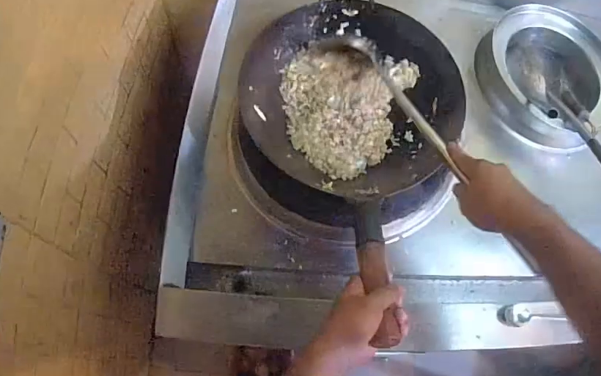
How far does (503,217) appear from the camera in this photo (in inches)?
16.66

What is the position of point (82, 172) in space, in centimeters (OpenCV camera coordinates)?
(-42.6, -2.9, 80.5)

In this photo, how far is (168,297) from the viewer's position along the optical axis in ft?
2.102

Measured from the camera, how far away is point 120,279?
3.277 feet

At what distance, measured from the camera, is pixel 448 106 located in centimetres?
67.9

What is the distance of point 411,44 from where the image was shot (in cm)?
73.1

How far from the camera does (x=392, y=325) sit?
19.06 inches

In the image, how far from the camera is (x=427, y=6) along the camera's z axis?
87.7 centimetres

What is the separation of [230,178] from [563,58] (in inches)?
29.01

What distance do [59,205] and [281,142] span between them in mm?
421

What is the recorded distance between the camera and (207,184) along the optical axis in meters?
0.730

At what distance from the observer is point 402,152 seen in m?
0.729

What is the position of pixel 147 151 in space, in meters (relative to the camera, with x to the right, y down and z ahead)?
(-0.410, -0.095, 1.152)

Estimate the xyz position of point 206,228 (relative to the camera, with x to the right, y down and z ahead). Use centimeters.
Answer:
(-14.8, 6.2, 70.1)
